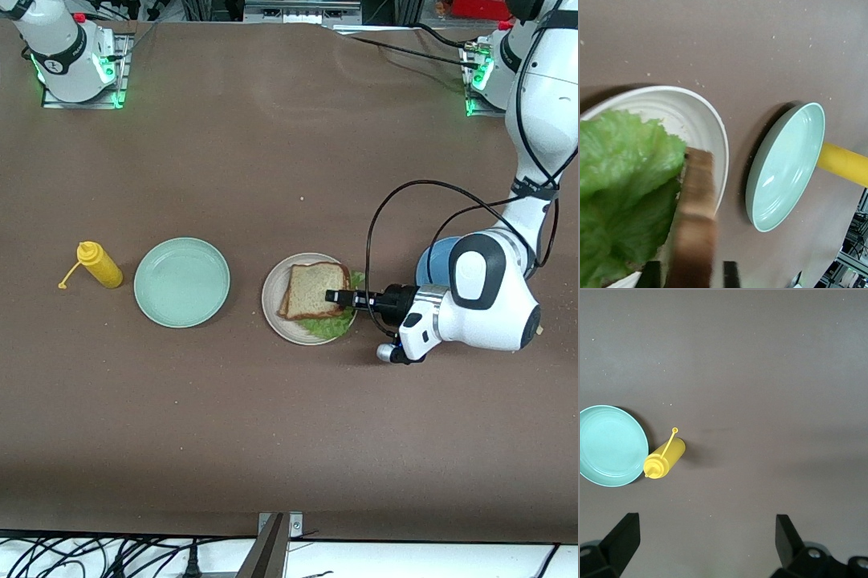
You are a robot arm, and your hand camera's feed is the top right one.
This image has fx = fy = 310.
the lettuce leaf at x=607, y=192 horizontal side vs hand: Left.
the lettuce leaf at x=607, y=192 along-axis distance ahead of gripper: 1.1 inches.
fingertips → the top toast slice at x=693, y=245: 1.9 inches.
